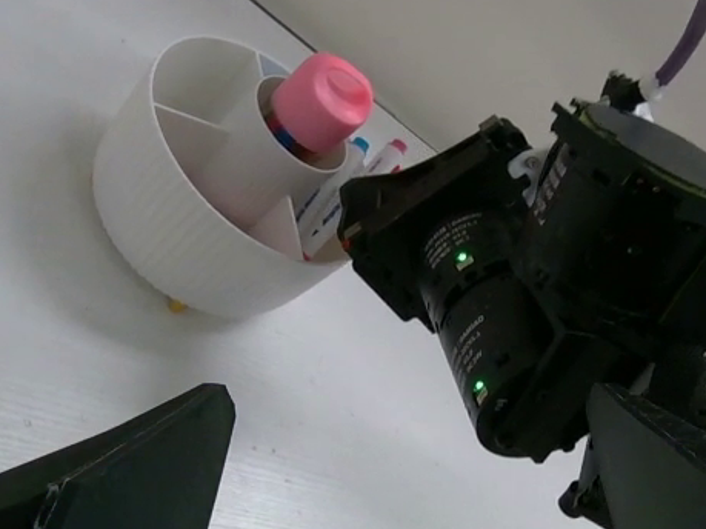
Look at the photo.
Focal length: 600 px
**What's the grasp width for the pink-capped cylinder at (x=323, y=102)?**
4.8 cm

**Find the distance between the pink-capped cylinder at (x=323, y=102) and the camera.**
29.5 cm

